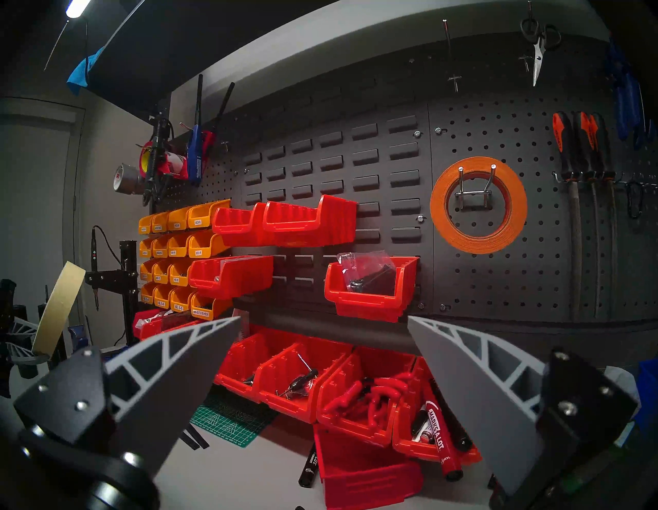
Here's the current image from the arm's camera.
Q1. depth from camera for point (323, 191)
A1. 51.6 cm

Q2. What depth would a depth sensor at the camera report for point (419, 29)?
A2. 50.4 cm

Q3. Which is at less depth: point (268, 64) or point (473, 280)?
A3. point (473, 280)

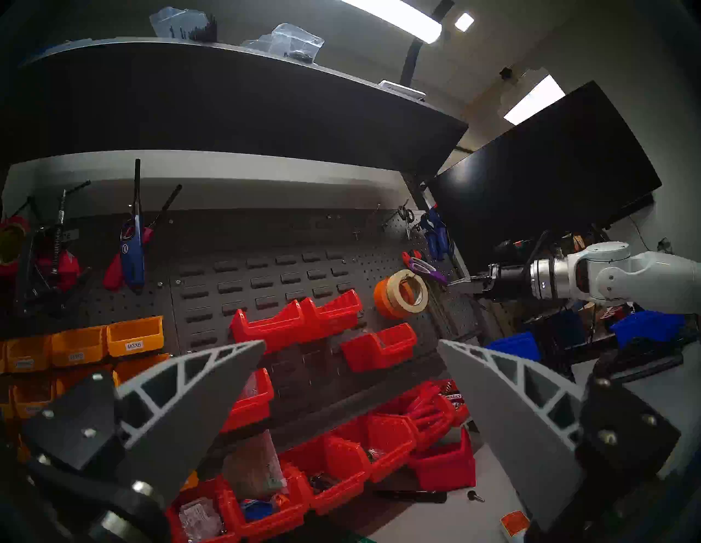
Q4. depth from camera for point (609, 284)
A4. 33.3 cm

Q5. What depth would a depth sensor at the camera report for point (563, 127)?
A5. 62.5 cm

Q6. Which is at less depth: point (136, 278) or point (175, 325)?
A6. point (136, 278)

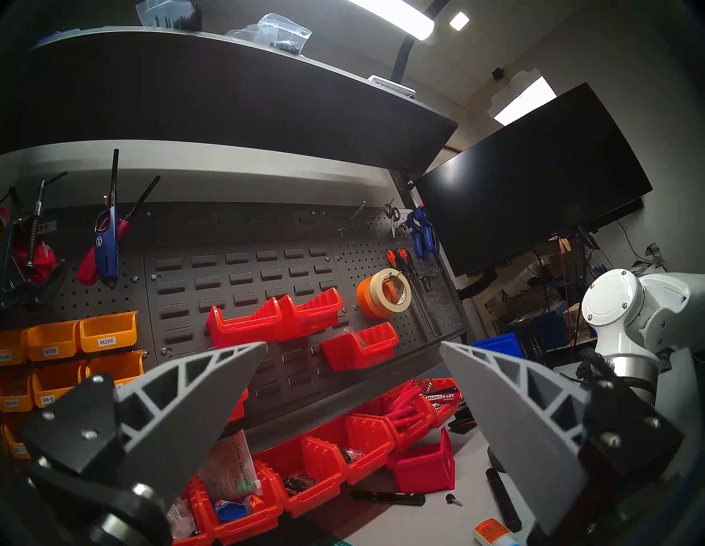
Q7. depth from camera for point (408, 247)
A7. 96.7 cm

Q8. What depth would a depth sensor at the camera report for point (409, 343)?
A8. 79.1 cm

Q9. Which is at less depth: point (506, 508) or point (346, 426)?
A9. point (506, 508)

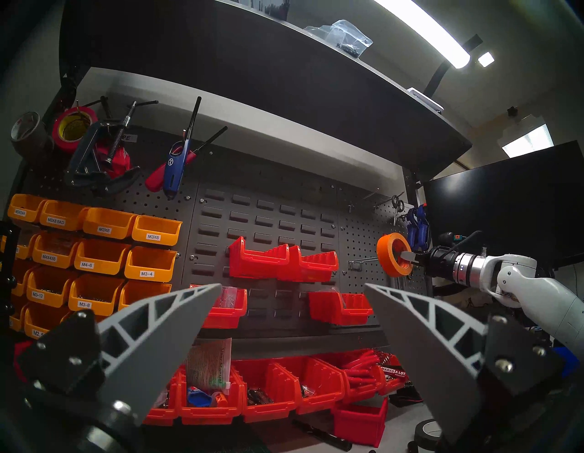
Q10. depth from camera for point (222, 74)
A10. 59.5 cm

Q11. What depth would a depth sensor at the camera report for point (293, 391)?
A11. 37.7 cm

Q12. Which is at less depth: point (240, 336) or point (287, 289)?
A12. point (240, 336)

